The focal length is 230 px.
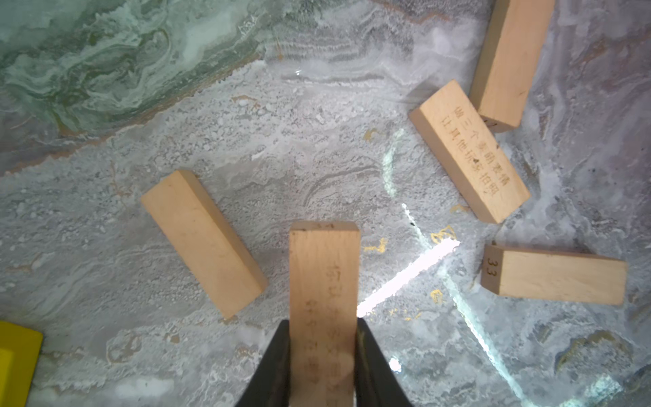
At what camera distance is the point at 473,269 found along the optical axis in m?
0.141

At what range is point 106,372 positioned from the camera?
0.437 ft

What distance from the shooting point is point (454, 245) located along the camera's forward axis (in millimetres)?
140

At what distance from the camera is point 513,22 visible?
12.1 centimetres

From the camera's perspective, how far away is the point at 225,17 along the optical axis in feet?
0.421

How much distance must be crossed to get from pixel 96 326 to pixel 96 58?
143mm

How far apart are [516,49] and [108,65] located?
8.79 inches

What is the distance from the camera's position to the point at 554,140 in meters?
0.140

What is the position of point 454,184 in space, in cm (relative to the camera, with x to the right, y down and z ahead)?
(8.0, -0.9, 13.8)

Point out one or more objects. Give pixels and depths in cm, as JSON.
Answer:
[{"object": "marble table", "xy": [246, 105], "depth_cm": 13.1}, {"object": "tan wood bar", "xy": [322, 275], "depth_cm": 7.8}]

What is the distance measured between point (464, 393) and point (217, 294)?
16.2 cm

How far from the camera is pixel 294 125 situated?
5.21 inches

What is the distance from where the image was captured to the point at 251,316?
0.136 m

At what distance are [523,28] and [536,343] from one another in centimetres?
17.6

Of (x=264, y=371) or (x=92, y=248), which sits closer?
(x=264, y=371)

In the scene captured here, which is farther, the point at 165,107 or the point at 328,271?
the point at 165,107

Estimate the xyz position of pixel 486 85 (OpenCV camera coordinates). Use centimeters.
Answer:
(8.8, -5.7, 12.2)

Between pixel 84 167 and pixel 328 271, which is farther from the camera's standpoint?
pixel 84 167
